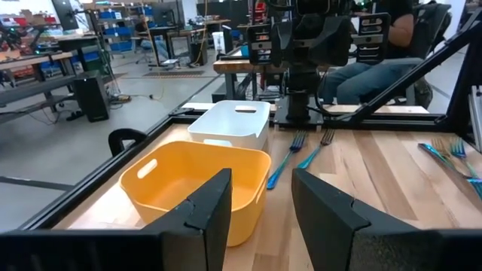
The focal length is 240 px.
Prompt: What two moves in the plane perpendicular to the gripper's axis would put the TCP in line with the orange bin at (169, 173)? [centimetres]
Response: left by 14.4 cm; down by 15.9 cm

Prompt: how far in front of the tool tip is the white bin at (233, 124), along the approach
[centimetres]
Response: 39.2 cm

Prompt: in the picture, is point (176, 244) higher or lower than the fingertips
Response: lower

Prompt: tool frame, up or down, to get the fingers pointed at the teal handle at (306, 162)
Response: down

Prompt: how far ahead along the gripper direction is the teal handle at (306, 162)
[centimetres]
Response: 35.1 cm

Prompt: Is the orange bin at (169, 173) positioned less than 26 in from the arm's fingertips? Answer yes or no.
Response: yes

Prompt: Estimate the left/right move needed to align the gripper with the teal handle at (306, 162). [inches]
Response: right by 4.7 in

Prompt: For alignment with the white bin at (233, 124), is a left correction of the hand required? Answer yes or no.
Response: yes

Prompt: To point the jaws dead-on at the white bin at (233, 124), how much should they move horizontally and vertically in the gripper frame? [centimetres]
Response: left by 3.0 cm; down by 9.3 cm

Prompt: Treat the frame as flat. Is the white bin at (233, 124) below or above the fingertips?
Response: above

